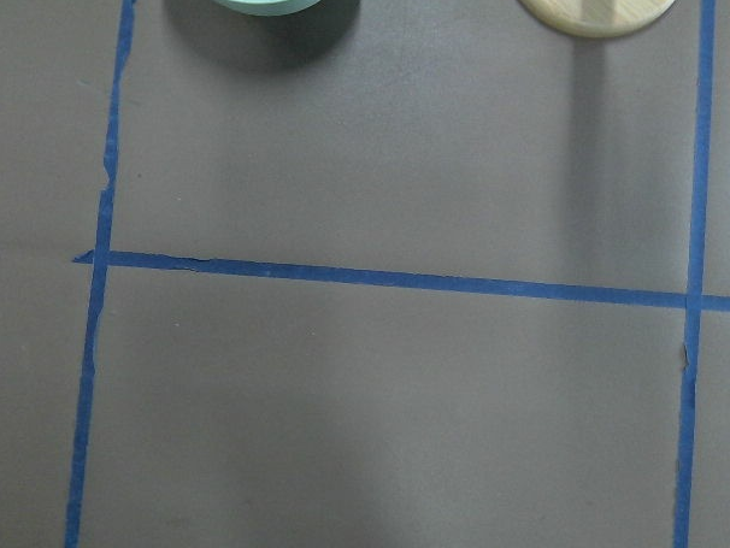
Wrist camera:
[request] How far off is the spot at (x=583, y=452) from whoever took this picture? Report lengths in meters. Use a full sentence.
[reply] Looking through the camera, the spot at (x=583, y=452) is about 0.374 m away.
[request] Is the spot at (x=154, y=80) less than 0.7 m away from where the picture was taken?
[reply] yes
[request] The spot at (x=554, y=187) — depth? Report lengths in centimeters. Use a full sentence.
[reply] The camera is separated from the spot at (x=554, y=187) by 37.8 cm.
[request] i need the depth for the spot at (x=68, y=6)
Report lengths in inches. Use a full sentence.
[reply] From the viewpoint of this photo, the spot at (x=68, y=6) is 15.0 in away.
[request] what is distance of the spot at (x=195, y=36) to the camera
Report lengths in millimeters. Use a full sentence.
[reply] Looking through the camera, the spot at (x=195, y=36) is about 381 mm away.
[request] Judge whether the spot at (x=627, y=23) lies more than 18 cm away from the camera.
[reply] yes
